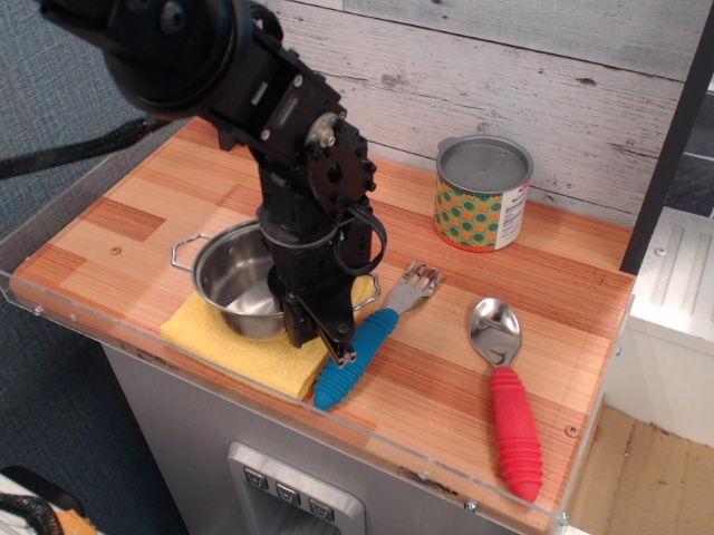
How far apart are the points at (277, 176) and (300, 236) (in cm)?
3.5
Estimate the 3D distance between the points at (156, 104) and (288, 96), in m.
0.05
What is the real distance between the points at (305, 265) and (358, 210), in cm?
3.9
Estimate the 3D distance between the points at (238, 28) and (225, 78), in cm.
1.7
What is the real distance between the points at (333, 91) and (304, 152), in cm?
2.6
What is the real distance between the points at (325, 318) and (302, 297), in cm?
1.7
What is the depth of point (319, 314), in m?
0.35
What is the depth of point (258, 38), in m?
0.22
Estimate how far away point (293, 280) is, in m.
0.35
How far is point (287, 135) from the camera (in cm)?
25.3
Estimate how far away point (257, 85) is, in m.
0.23
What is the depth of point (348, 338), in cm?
34.3
